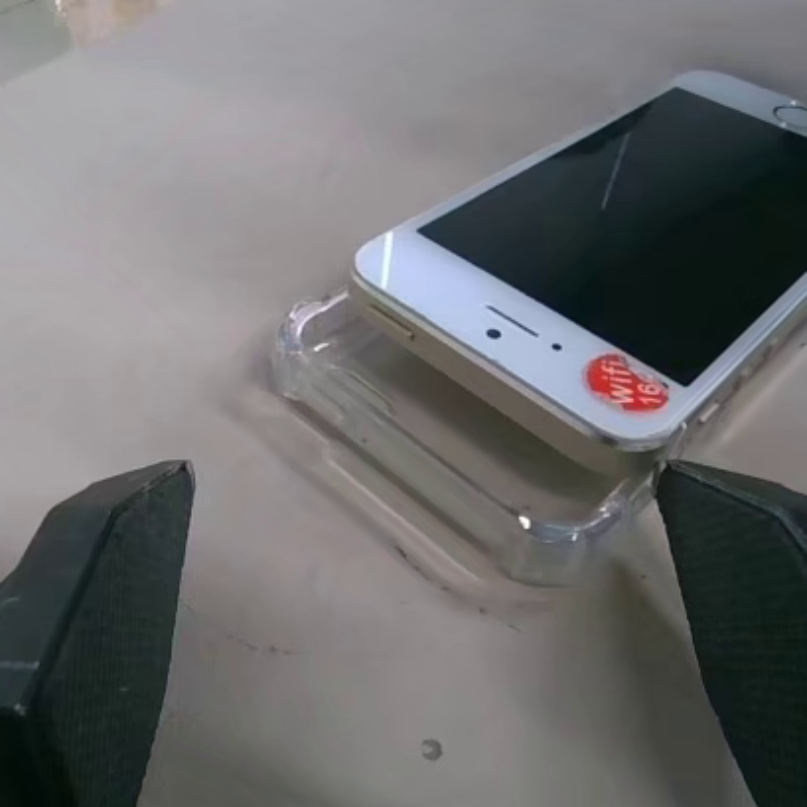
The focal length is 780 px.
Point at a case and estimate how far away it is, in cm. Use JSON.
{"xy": [500, 517], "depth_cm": 10.8}
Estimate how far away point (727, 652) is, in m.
0.09
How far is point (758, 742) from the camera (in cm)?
7.9
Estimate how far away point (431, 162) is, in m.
0.17
